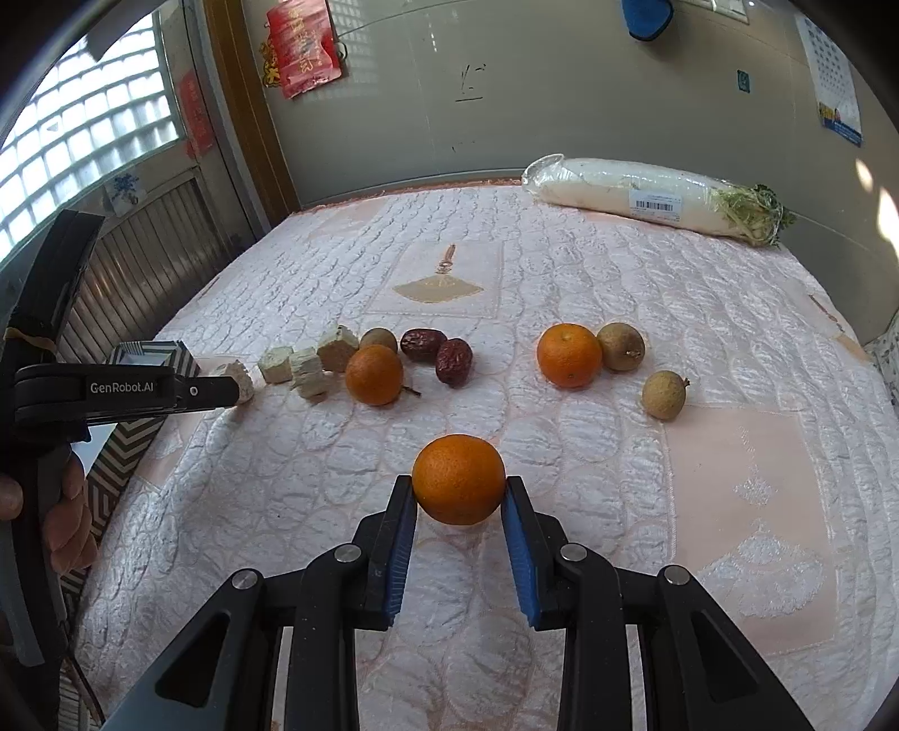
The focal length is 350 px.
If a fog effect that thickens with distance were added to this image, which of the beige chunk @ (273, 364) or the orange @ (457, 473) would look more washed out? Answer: the beige chunk
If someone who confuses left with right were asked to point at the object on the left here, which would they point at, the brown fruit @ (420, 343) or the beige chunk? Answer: the brown fruit
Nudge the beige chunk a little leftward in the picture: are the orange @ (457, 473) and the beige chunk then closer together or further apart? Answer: further apart
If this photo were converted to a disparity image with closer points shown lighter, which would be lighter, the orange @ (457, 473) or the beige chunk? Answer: the orange
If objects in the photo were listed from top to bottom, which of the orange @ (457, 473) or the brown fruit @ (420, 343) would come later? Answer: the orange
